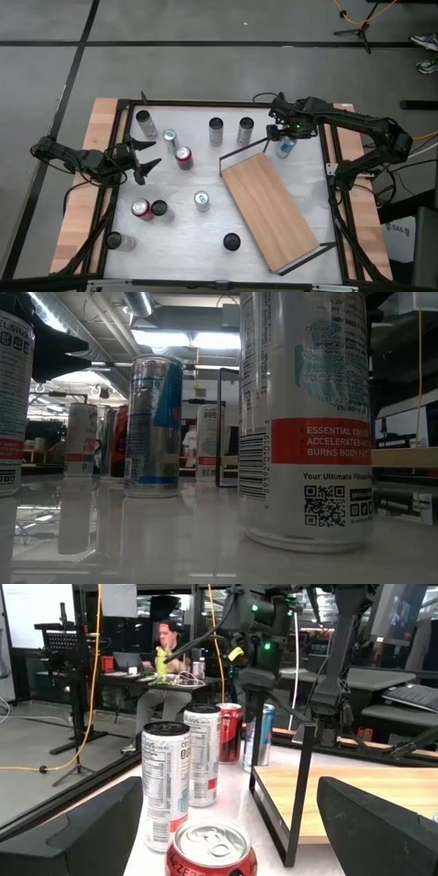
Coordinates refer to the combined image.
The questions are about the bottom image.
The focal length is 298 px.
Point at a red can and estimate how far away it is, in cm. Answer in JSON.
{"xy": [212, 862], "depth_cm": 20.8}
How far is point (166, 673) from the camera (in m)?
2.474
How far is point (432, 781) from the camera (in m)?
0.504
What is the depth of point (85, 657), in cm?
233.4
